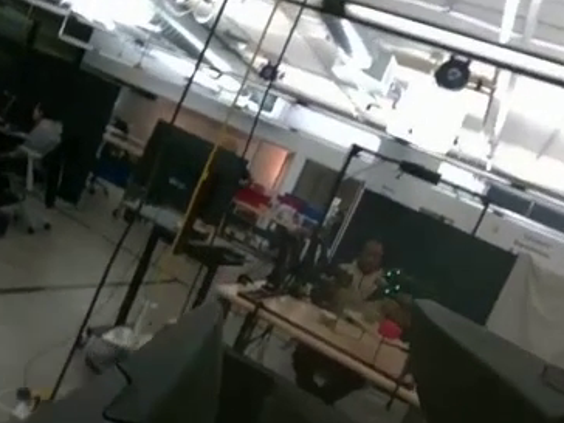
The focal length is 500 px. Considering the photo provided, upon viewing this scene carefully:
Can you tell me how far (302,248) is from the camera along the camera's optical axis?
359.5 cm

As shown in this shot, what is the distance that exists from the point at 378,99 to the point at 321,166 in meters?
0.82

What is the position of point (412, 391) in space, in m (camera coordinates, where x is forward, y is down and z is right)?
(2.317, 0.841, 0.610)

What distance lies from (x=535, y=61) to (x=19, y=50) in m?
4.71

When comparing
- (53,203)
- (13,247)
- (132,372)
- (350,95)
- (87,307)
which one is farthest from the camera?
(53,203)

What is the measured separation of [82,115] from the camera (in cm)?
508.6

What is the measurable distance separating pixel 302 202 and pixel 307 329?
2.39 m

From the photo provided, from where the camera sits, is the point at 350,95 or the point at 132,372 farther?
the point at 350,95

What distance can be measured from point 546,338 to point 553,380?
497.6 cm

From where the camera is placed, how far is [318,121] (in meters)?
4.86

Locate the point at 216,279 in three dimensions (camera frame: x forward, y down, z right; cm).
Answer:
(311.8, 42.7, -41.4)

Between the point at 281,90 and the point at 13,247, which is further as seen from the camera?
the point at 281,90

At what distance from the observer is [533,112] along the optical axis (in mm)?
4354

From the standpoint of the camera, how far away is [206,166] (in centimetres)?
265.5

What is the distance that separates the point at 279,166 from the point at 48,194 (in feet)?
7.90

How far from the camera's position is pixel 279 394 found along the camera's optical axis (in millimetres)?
2607

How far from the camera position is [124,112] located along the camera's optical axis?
5235mm

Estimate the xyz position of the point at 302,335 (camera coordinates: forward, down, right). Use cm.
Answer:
(248.9, 62.1, 10.2)

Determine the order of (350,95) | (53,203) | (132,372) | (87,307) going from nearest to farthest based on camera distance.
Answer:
(132,372) < (87,307) < (350,95) < (53,203)

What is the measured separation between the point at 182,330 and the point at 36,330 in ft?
11.06

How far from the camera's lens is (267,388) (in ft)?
7.83

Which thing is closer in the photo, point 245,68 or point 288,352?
point 288,352

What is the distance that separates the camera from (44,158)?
15.910 feet
